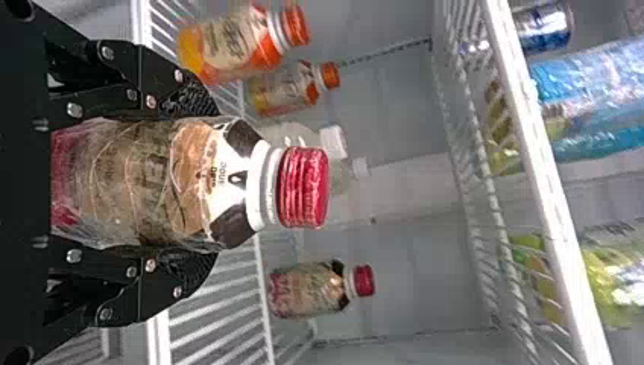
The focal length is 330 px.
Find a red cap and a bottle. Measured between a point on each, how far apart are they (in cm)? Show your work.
Red cap: at (303, 178), depth ~ 14.5 cm
Bottle: at (184, 183), depth ~ 13.7 cm
Difference across the image ~ 4.9 cm
Depth difference = 14.5 - 13.7 = 0.8 cm
Straight-line distance = sqrt(difference across the image**2 + depth difference**2) = sqrt(4.9**2 + 0.8**2) = 5.0 cm
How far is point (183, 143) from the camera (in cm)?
14.1
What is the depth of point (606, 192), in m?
0.484
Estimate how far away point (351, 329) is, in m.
0.542
